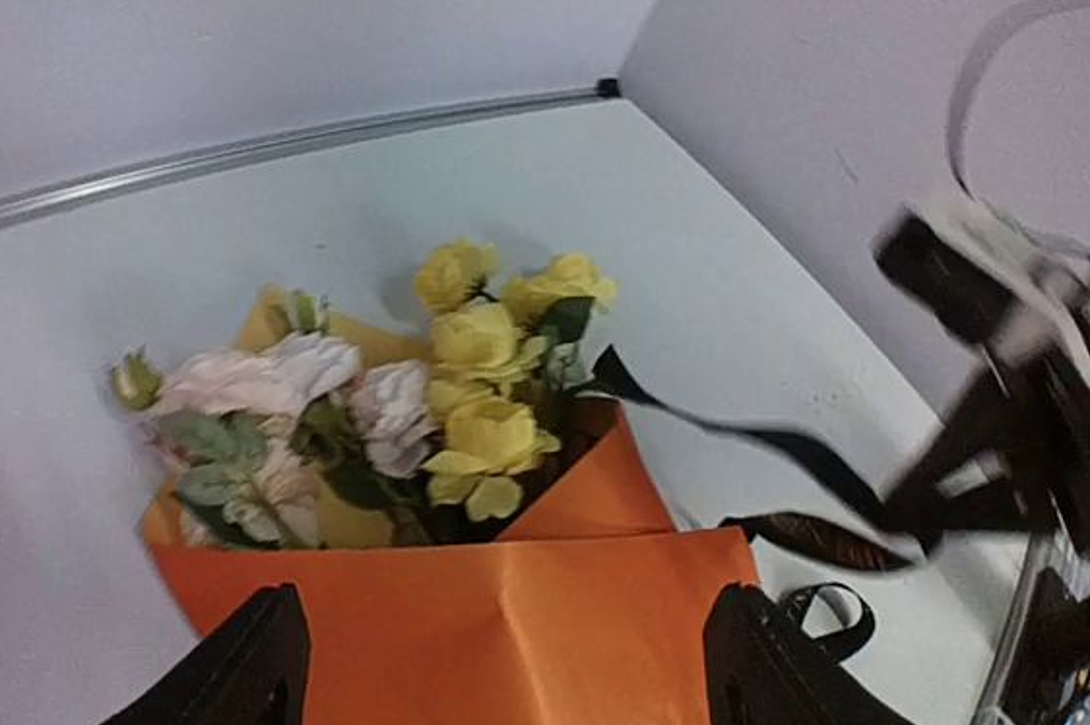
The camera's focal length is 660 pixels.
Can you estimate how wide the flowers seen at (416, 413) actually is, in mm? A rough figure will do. 39
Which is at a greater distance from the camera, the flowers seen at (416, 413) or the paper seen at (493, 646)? flowers
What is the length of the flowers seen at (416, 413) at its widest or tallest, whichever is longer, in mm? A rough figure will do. 60
